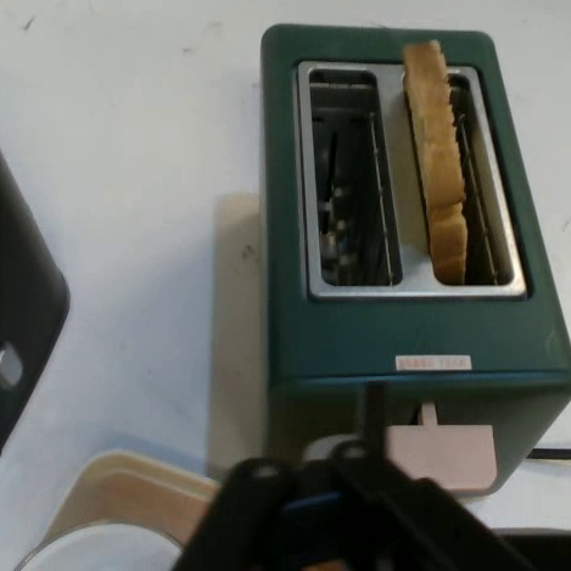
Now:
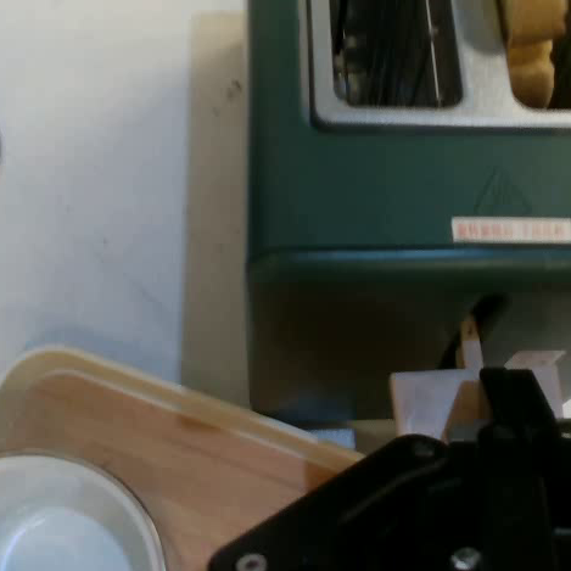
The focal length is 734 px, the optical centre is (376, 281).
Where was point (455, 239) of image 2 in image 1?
[398, 369]
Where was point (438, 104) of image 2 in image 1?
[390, 280]
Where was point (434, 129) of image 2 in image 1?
[384, 300]
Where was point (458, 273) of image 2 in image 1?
[400, 390]
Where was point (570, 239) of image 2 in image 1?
[469, 367]
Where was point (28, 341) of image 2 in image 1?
[92, 449]
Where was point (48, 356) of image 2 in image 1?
[109, 459]
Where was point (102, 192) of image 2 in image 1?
[148, 333]
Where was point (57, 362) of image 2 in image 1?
[116, 464]
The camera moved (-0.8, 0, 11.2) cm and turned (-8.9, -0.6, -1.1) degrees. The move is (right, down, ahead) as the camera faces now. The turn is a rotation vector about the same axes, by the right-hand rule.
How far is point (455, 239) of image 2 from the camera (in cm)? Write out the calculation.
In image 1: (398, 369)
Lens distortion: small
Corrected for the turn = (398, 369) rotated by (8.9, 0.6, 1.1) degrees = (405, 255)
Shift in x = 405 − 455 = -50 px
Pixels from centre = 405 − 376 = 29 px
Depth = (focal length × move right − pixels from centre × move ahead) ÷ shift = (734 × (-0.8) − 29 × 11.2) ÷ (-50) = (-587.2 − 324.8) ÷ (-50) = -912 ÷ (-50) = 18.2 cm
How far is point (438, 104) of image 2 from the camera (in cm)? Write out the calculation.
In image 1: (390, 280)
Lens distortion: small
Corrected for the turn = (390, 280) rotated by (8.9, 0.6, 1.1) degrees = (399, 165)
Shift in y = 165 − 104 = 61 px
Pixels from centre = 165 − 281 = -116 px
Depth = (focal length × move down − pixels from centre × move ahead) ÷ shift = (734 × 0 − (-116) × 11.2) ÷ 61 = (0 − (-1299.2)) ÷ 61 = 1299.2 ÷ 61 = 21.3 cm
